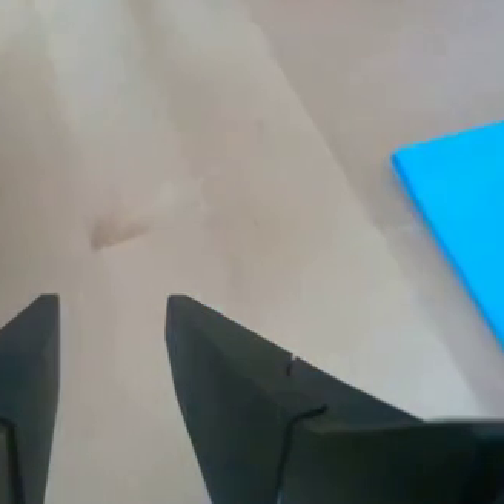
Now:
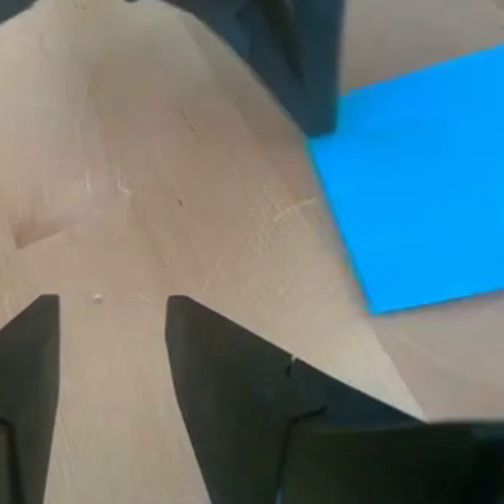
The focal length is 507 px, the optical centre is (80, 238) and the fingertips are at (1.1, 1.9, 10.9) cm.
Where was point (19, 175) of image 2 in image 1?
[98, 179]
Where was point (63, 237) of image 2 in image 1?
[141, 240]
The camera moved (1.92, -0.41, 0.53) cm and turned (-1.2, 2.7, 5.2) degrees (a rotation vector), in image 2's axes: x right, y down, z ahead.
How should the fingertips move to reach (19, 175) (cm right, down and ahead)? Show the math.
Same point in image 1: (98, 179)
Lens distortion: small
Without the rotation = (98, 179) rotated by (1.2, -2.7, -5.2) degrees = (68, 168)
Parallax in x = 68 − 19 = 49 px
Pixels from centre = 68 − 80 = -12 px
Depth = (focal length × move right − pixels from centre × move ahead) ÷ parallax = (507 × 1.92 − (-12) × 0.53) ÷ 49 = (973.44 − (-6.36)) ÷ 49 = 979.8 ÷ 49 = 20.0 cm
Right of the camera = (x − centre x) × depth ÷ focal length = (19 − 80) × 20.0 ÷ 507 = -2.4 cm
Down from the camera = (y − centre y) × depth ÷ focal length = (175 − 238) × 20.0 ÷ 507 = -2.5 cm
Offset = (right, down, depth) − fingertips = (-2.4, -2.5, 20.0) − (1.1, 1.9, 10.9) = (-3.5, -4.4, 9.1) cm
If I closed now, would that point be between the fingertips? no
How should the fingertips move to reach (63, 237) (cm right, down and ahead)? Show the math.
Same point in image 1: (141, 240)
Lens distortion: small
Without the rotation = (141, 240) rotated by (1.2, -2.7, -5.2) degrees = (116, 225)
Parallax in x = 116 − 63 = 53 px
Pixels from centre = 116 − 80 = 36 px
Depth = (focal length × move right − pixels from centre × move ahead) ÷ parallax = (507 × 1.92 − 36 × 0.53) ÷ 53 = (973.44 − 19.08) ÷ 53 = 954.36 ÷ 53 = 18.0 cm
Right of the camera = (x − centre x) × depth ÷ focal length = (63 − 80) × 18.0 ÷ 507 = -0.6 cm
Down from the camera = (y − centre y) × depth ÷ focal length = (237 − 238) × 18.0 ÷ 507 = 0.0 cm
Offset = (right, down, depth) − fingertips = (-0.6, 0.0, 18.0) − (1.1, 1.9, 10.9) = (-1.7, -1.9, 7.1) cm
If I closed now, would that point be between the fingertips? no
